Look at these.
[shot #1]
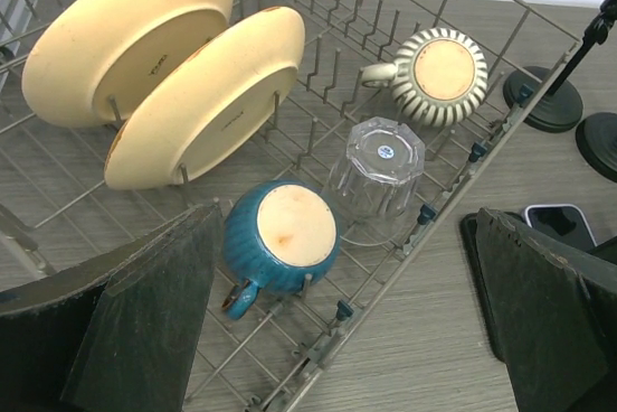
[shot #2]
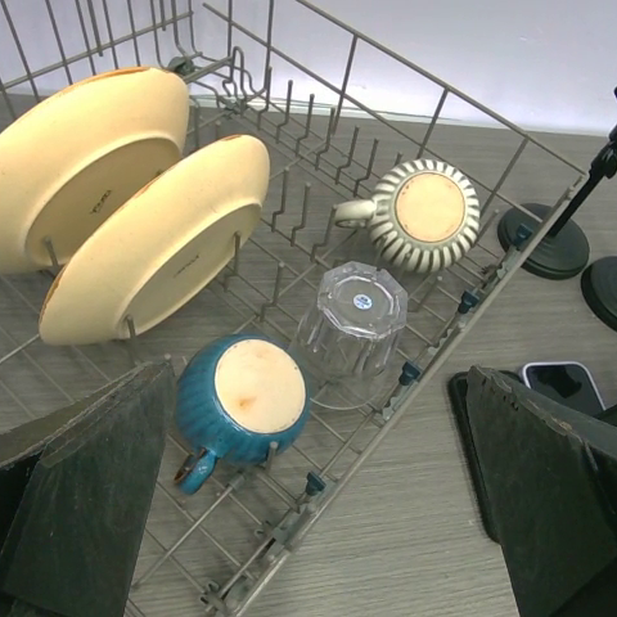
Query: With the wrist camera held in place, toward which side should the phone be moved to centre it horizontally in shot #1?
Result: left
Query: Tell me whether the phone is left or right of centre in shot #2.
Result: right
